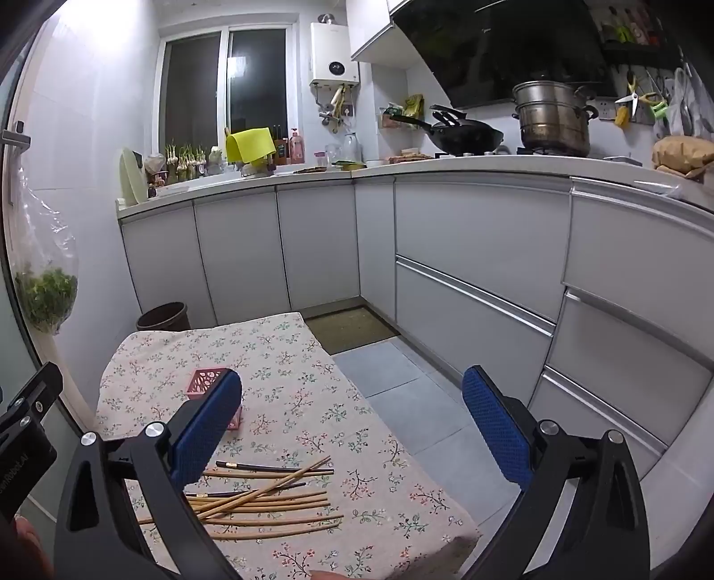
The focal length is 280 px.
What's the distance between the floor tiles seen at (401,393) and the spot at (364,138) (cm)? Roughly 156.2 centimetres
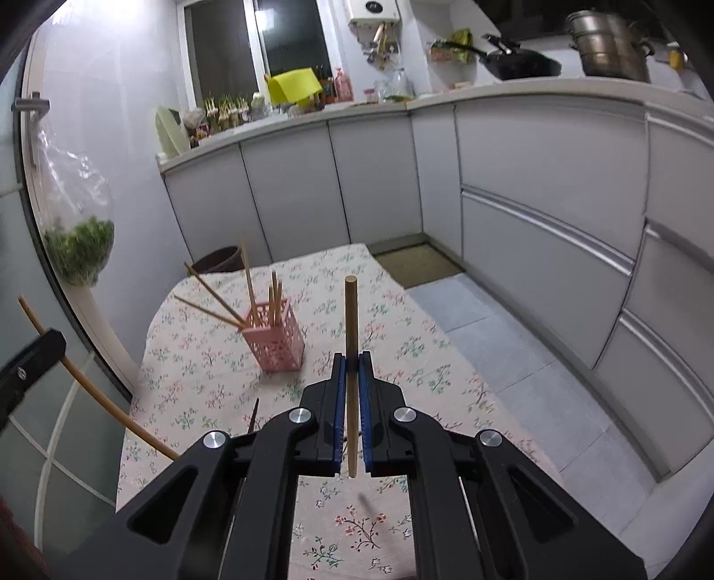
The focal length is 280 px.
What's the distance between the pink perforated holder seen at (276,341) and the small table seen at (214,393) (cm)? Roughly 16.1 centimetres
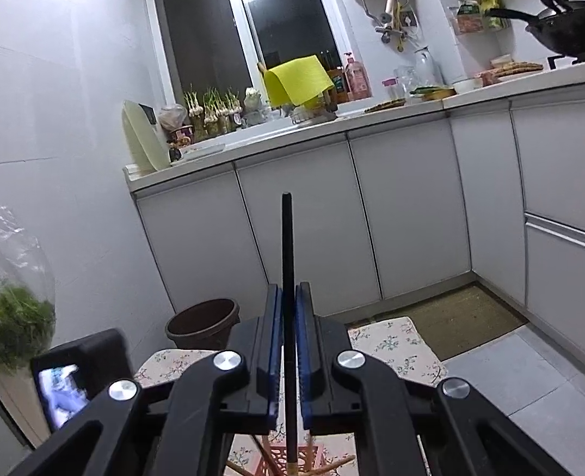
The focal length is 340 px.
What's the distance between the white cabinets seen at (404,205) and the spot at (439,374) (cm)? Roughly 76.6 centimetres
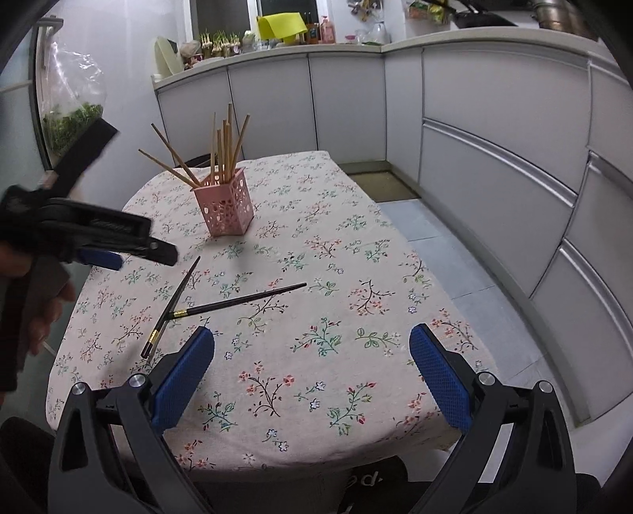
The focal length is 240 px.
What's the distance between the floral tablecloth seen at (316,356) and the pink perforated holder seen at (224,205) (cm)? Roughly 27.7 centimetres
